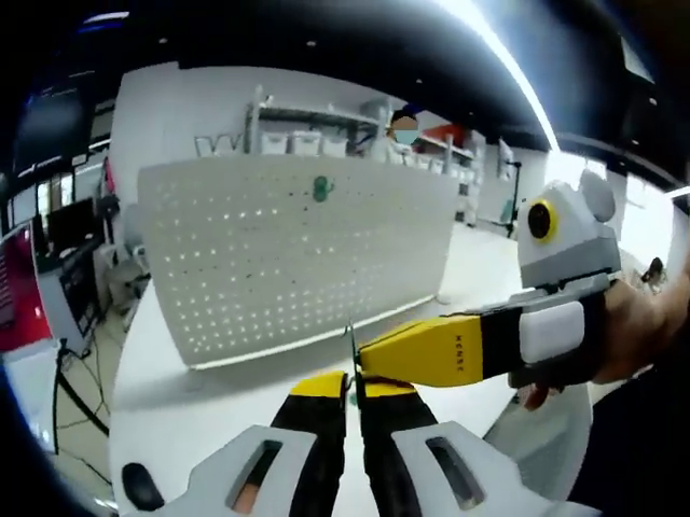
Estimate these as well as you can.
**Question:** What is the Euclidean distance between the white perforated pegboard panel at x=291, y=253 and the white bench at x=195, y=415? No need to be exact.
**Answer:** about 34 centimetres

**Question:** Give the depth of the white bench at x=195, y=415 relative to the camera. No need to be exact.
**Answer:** about 25 centimetres

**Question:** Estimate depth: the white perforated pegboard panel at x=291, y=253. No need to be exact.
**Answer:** about 38 centimetres

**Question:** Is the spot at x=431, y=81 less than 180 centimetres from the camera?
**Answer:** no

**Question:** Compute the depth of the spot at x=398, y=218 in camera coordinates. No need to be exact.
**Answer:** about 48 centimetres

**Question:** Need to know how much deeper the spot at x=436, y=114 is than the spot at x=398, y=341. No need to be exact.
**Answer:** about 341 centimetres

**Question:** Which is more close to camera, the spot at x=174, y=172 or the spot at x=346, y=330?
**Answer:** the spot at x=174, y=172

